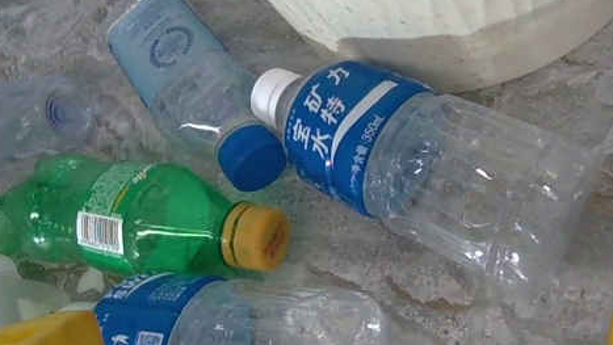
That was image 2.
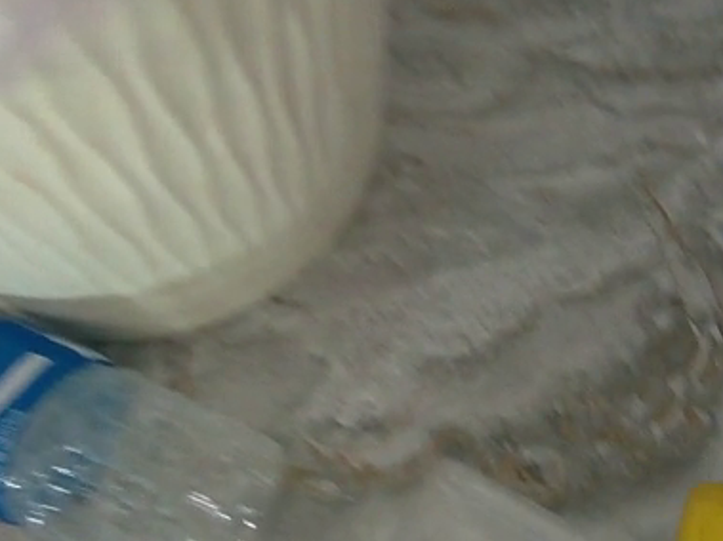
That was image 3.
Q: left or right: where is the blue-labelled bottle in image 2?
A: Right.
